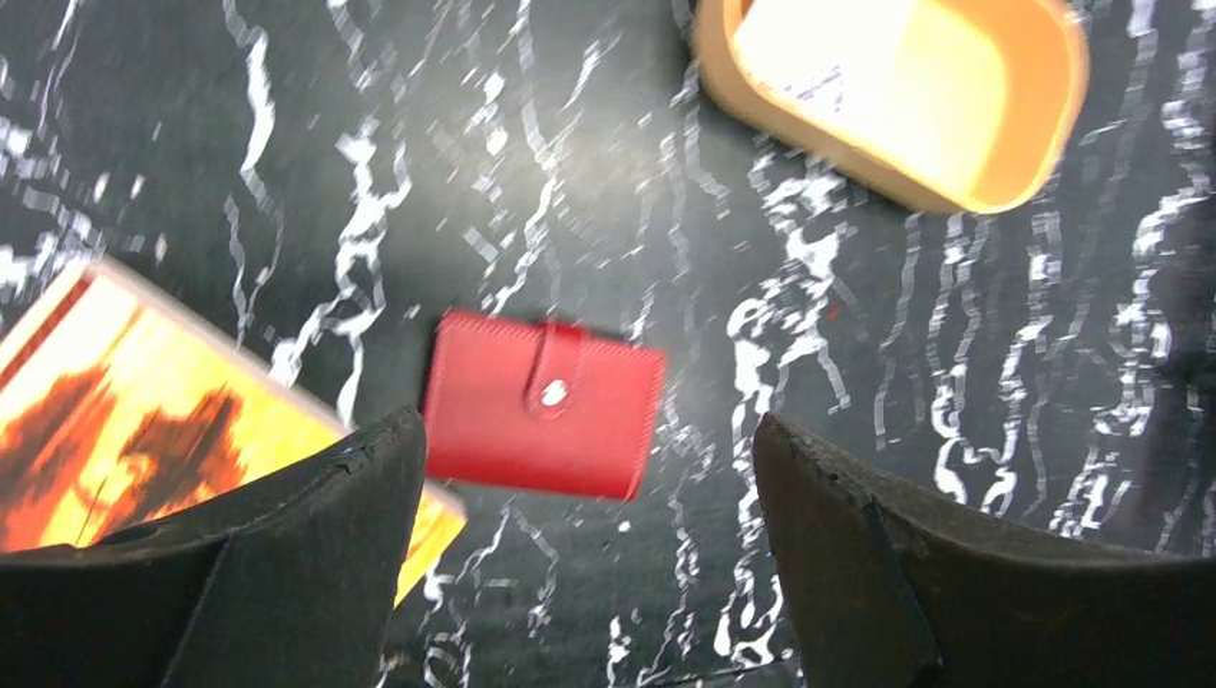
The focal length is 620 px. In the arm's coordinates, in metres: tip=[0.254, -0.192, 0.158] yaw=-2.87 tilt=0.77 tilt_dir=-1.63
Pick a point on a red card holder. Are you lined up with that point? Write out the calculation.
Red card holder: pixel (542, 390)
Spot straight below the gripper: (505, 347)
Gap right in the image: about 0.015 m
Gap up in the image: about -0.020 m
Image right, in the arm's axes = (cos(yaw), sin(yaw)) = (cos(-2.87), sin(-2.87)) = (-0.963, -0.268)
Image up, in the arm's axes = (-sin(yaw), cos(yaw)) = (0.268, -0.963)
Move = gap right * image right + gap up * image up = 0.015 * (-0.963, -0.268) + (-0.020) * (0.268, -0.963) = (-0.020, 0.015) m
Goal = tip + move = (0.254, -0.192) + (-0.020, 0.015) = (0.234, -0.177) m
Length of the move = sqrt((-0.020)^2 + 0.015^2) = 0.025 m
Lined up (within 0.02 m)? 0.025 >= 0.02, so no
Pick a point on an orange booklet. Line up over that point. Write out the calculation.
Orange booklet: pixel (149, 419)
Spot straight below the gripper: (505, 347)
Gap right in the image: about -0.135 m
Gap up in the image: about -0.023 m
Image right, in the arm's axes = (cos(yaw), sin(yaw)) = (cos(-2.87), sin(-2.87)) = (-0.963, -0.268)
Image up, in the arm's axes = (-sin(yaw), cos(yaw)) = (0.268, -0.963)
Move = gap right * image right + gap up * image up = -0.135 * (-0.963, -0.268) + (-0.023) * (0.268, -0.963) = (0.124, 0.058) m
Goal = tip + move = (0.254, -0.192) + (0.124, 0.058) = (0.378, -0.134) m
Length of the move = sqrt(0.124^2 + 0.058^2) = 0.137 m
Lined up already (within 0.02 m)? 0.137 >= 0.02, so no
